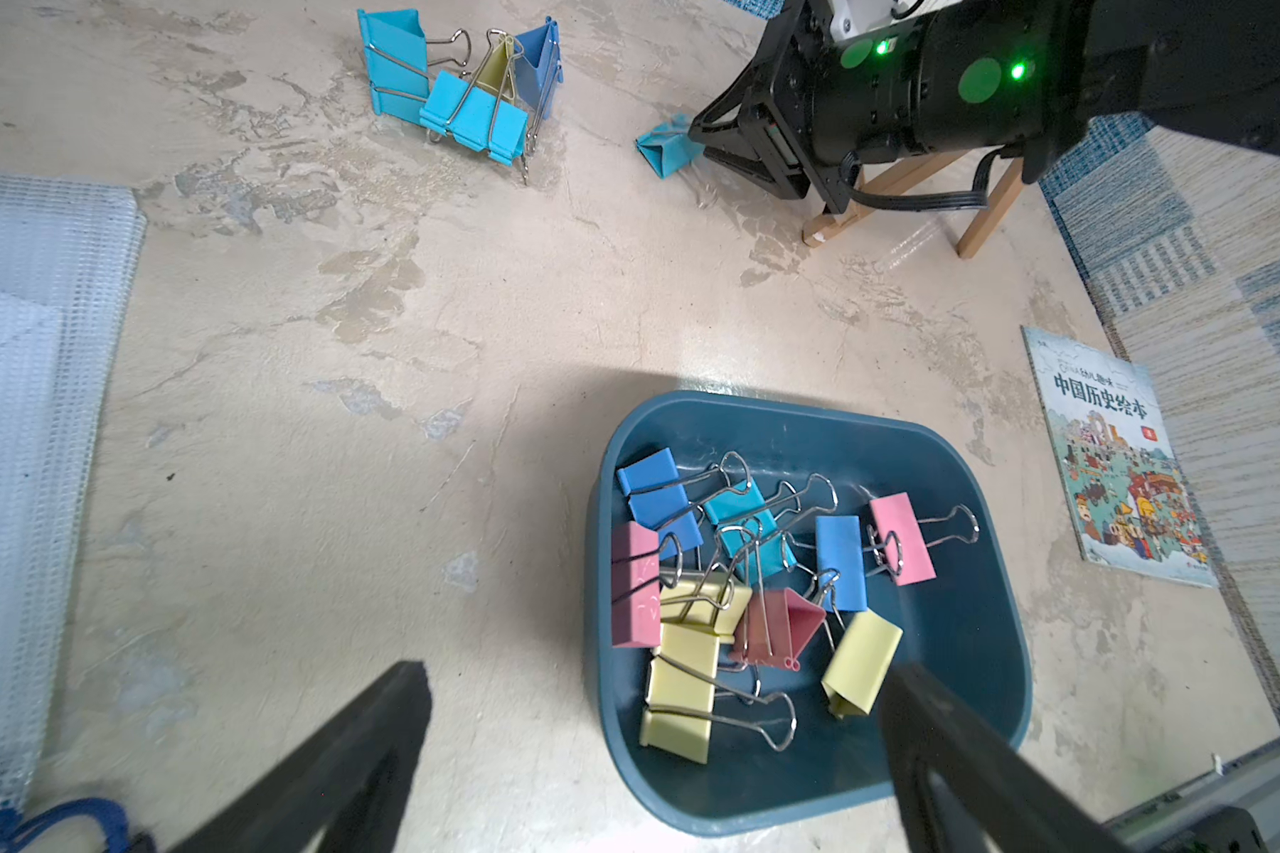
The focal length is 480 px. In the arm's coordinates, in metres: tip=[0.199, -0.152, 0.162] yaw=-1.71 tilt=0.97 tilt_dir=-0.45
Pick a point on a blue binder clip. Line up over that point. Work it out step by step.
Blue binder clip: pixel (395, 43)
Going straight down, the gripper lands at: (528, 663)
Gap right in the image ≈ -0.109 m
Gap up in the image ≈ 0.279 m
Image right, in the arm's axes = (cos(yaw), sin(yaw)) = (cos(-1.71), sin(-1.71)) = (-0.139, -0.990)
Image up, in the arm's axes = (-sin(yaw), cos(yaw)) = (0.990, -0.139)
Move = gap right × image right + gap up × image up = -0.109 × (-0.139, -0.990) + 0.279 × (0.990, -0.139) = (0.291, 0.069) m
Goal = tip + move = (0.199, -0.152) + (0.291, 0.069) = (0.490, -0.083) m
Distance to move = √(0.291² + 0.069²) = 0.299 m
Lined up already (within 0.02 m)? 0.299 ≥ 0.02, so no
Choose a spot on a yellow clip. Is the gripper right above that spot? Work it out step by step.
Yellow clip: pixel (860, 664)
Going straight down, the gripper lands at: (528, 663)
Gap right in the image ≈ 0.171 m
Gap up in the image ≈ -0.002 m
Image right, in the arm's axes = (cos(yaw), sin(yaw)) = (cos(-1.71), sin(-1.71)) = (-0.139, -0.990)
Image up, in the arm's axes = (-sin(yaw), cos(yaw)) = (0.990, -0.139)
Move = gap right × image right + gap up × image up = 0.171 × (-0.139, -0.990) + (-0.002) × (0.990, -0.139) = (-0.026, -0.169) m
Goal = tip + move = (0.199, -0.152) + (-0.026, -0.169) = (0.173, -0.321) m
Distance to move = √((-0.026)² + (-0.169)²) = 0.171 m
Lined up (within 0.02 m)? 0.171 ≥ 0.02, so no
